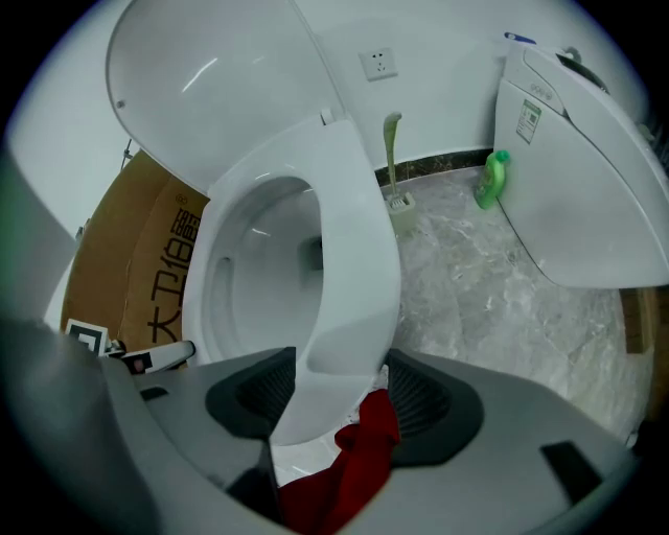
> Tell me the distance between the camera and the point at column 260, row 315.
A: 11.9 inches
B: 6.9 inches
A
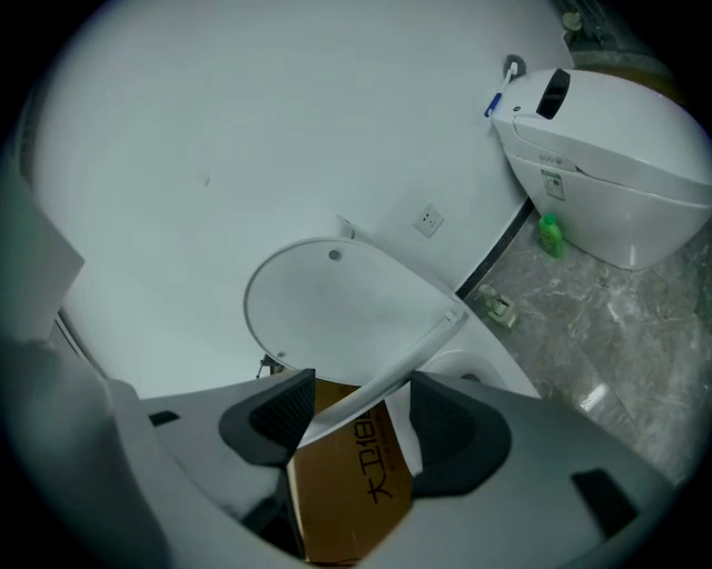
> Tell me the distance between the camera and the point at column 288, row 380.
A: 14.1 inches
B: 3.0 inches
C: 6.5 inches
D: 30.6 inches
B
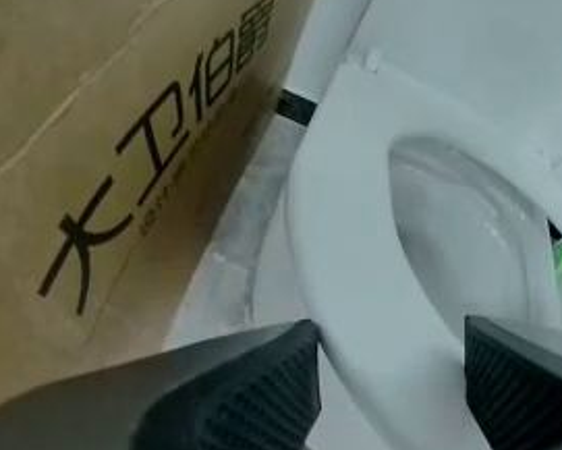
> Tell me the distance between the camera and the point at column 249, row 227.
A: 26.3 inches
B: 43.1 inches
A
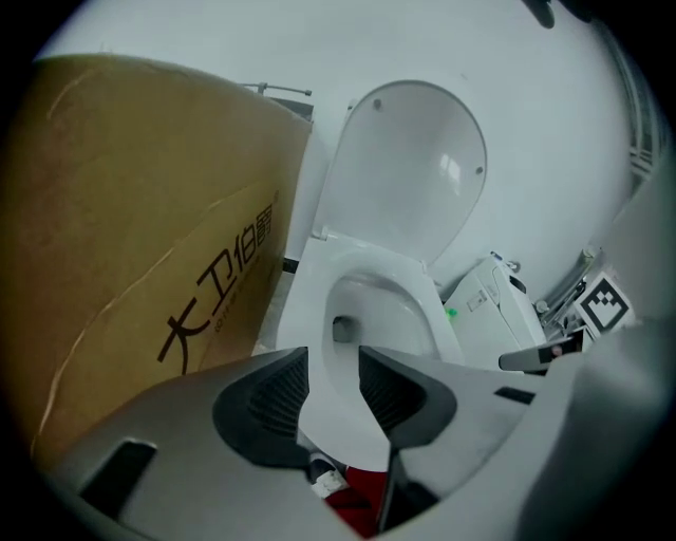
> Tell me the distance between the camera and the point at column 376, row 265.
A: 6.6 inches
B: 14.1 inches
B
